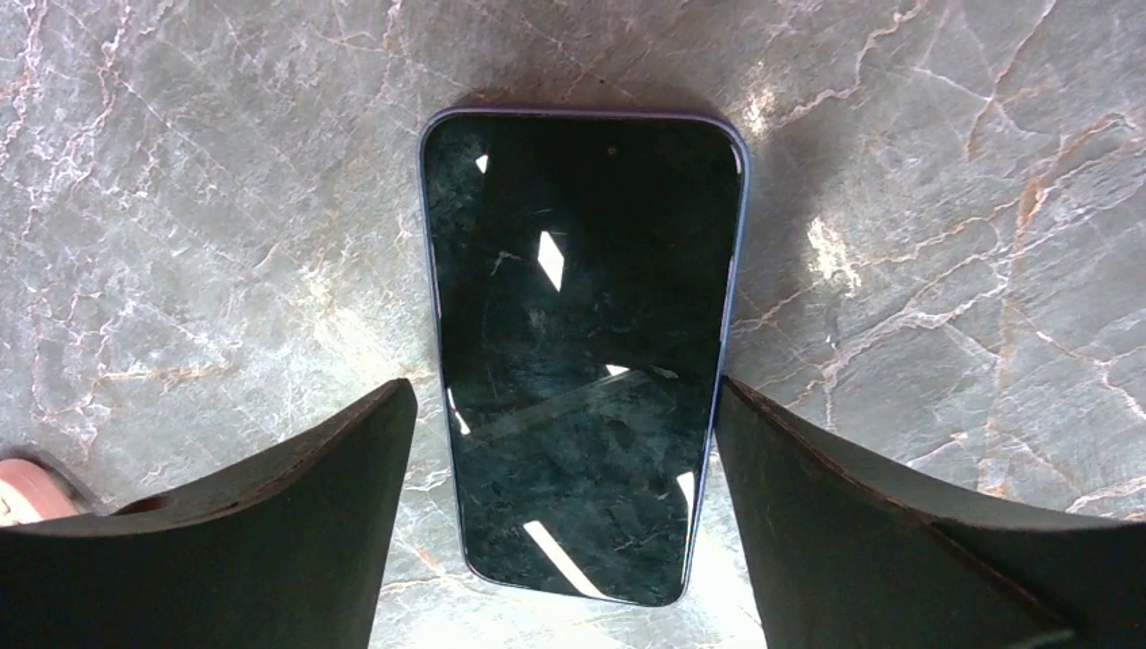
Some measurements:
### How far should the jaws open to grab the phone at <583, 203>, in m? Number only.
0.072

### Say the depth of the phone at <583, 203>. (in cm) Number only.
12.9

